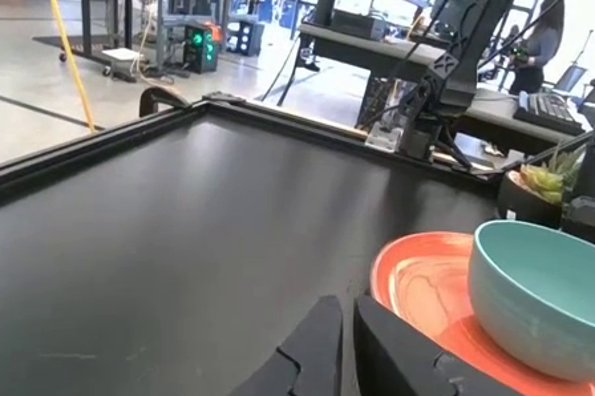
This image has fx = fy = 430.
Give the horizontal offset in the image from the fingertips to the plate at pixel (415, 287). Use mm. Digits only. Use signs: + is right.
79
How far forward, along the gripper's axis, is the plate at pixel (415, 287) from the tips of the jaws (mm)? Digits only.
240
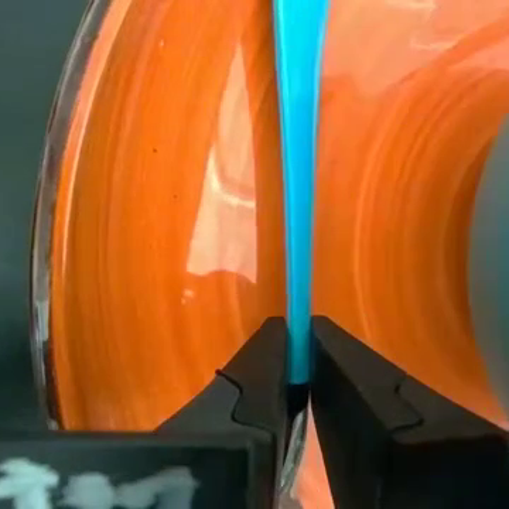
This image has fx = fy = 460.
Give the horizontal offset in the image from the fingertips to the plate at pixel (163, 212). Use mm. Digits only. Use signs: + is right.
-28
